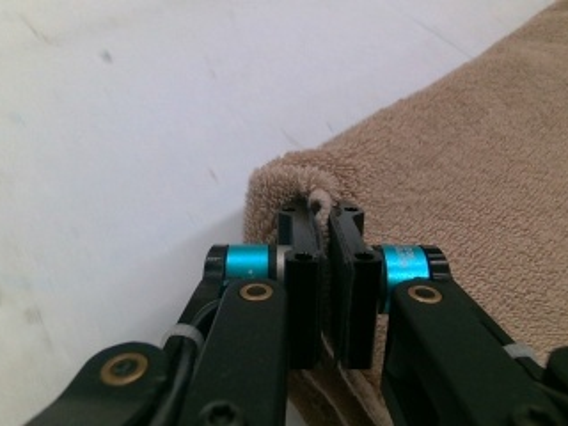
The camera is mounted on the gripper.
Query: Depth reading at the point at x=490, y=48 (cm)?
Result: roughly 24.5 cm
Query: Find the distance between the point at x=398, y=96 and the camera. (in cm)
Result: roughly 21.2 cm
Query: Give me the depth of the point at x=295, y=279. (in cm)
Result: roughly 8.4 cm
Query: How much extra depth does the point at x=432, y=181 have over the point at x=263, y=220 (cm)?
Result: roughly 3.4 cm
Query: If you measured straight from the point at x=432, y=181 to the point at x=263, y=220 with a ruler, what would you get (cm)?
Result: roughly 8.3 cm
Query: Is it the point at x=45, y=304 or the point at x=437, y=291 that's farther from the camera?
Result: the point at x=45, y=304
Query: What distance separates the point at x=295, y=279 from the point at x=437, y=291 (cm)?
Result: roughly 2.9 cm
